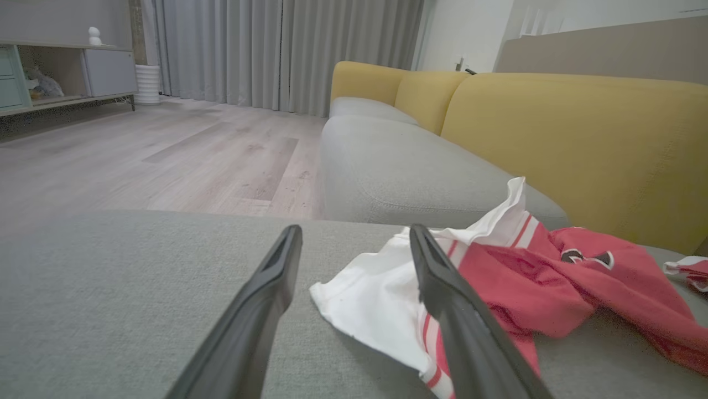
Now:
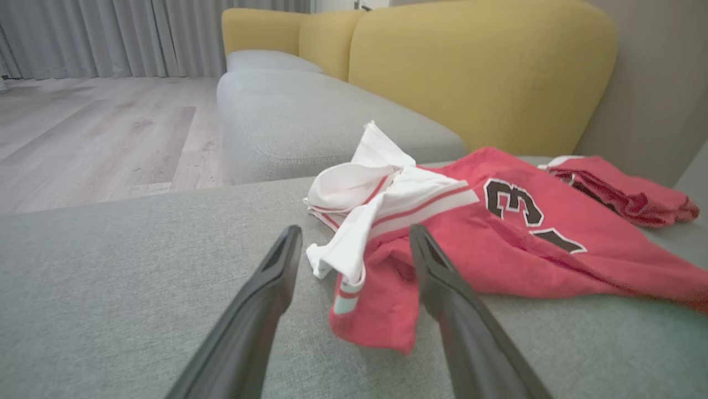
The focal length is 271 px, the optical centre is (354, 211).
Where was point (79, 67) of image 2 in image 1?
[214, 93]
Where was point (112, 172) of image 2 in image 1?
[226, 183]
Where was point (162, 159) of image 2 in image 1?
[266, 180]
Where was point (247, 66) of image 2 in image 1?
[350, 112]
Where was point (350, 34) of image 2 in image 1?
[451, 93]
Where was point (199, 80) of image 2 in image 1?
[304, 117]
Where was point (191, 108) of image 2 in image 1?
[294, 140]
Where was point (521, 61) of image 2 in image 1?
[646, 144]
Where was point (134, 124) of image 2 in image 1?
[248, 146]
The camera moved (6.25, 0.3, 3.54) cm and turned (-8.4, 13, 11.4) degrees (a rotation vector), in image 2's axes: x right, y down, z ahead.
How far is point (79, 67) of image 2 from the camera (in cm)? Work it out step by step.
In image 1: (214, 93)
Lens distortion: too large to triangulate
Depth by eye ≈ 247.9 cm
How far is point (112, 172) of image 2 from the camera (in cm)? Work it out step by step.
In image 1: (226, 183)
Lens distortion: too large to triangulate
Depth by eye ≈ 105.3 cm
